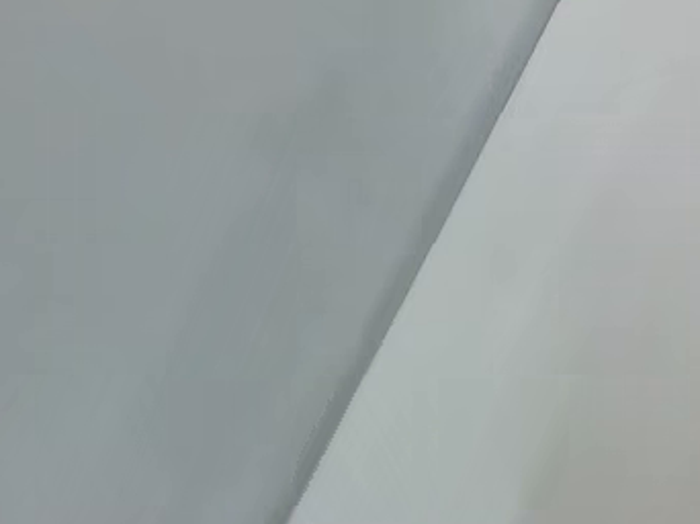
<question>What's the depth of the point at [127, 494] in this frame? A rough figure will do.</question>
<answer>approximately 66 centimetres</answer>
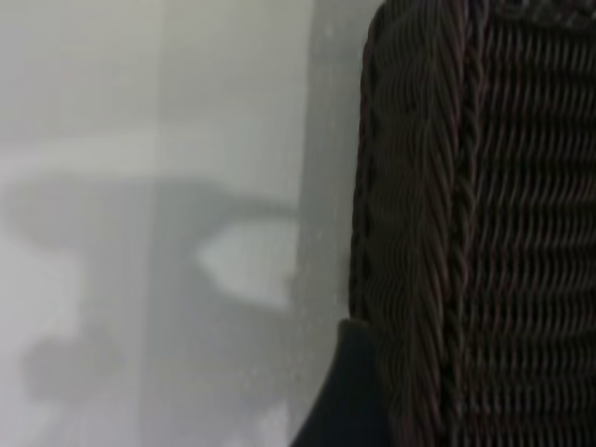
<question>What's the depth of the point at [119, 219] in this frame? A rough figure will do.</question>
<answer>approximately 25 centimetres</answer>
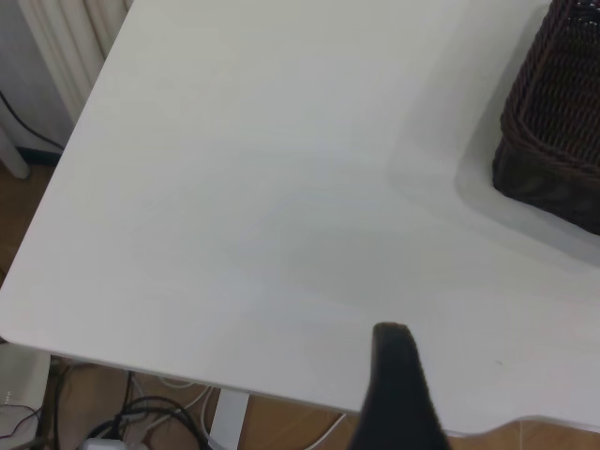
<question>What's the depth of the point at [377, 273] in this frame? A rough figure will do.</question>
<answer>approximately 50 centimetres</answer>
